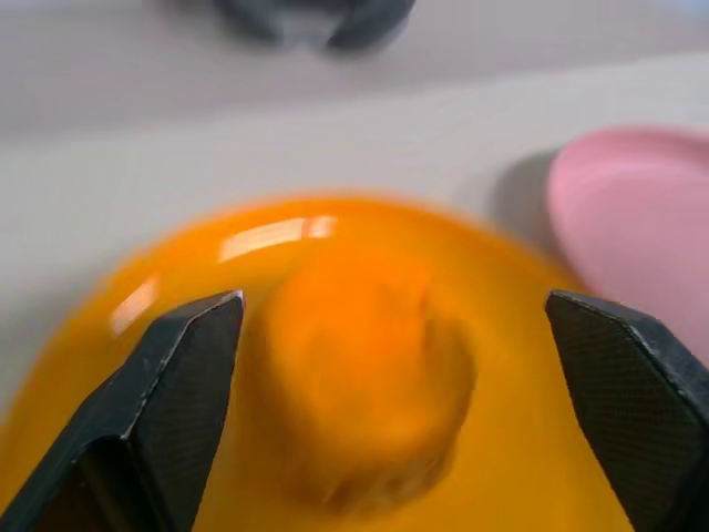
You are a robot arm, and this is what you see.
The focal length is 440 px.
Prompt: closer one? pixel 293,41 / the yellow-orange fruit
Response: the yellow-orange fruit

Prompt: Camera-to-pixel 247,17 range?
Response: 313 mm

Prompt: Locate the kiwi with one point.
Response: not visible

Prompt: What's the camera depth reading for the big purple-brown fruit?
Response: no big purple-brown fruit in this image

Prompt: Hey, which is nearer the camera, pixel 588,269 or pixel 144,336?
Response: pixel 144,336

